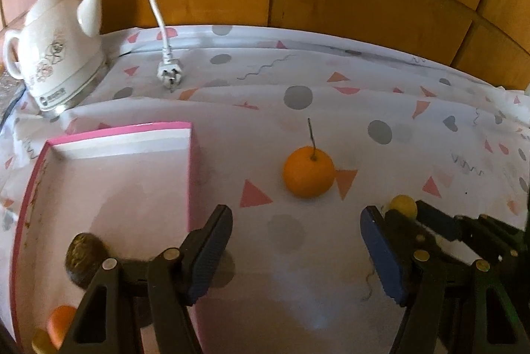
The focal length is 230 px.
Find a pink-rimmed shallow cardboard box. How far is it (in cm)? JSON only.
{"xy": [125, 185], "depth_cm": 15.0}
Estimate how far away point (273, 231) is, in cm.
15.6
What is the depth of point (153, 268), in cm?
6.0
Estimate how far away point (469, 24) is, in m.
0.307
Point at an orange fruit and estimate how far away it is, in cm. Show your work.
Location: (308, 170)
Edges: (284, 182), (332, 162)
Size in the image = √((332 − 284)² + (182 − 162)²) = 52 px
Real size ≈ 3.9 cm
Distance from the camera = focal length × real size / size in the image = 230 × 3.9 / 52 = 17.2 cm
